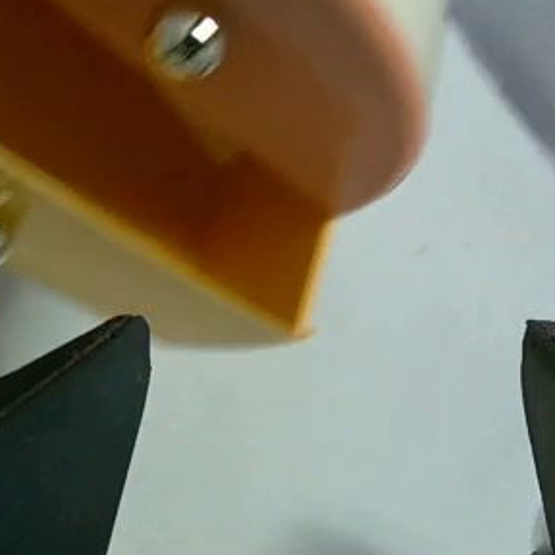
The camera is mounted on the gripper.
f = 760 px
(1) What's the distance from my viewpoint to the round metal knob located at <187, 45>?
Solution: 19.9 cm
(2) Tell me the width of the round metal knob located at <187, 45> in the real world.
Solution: 2.0 cm
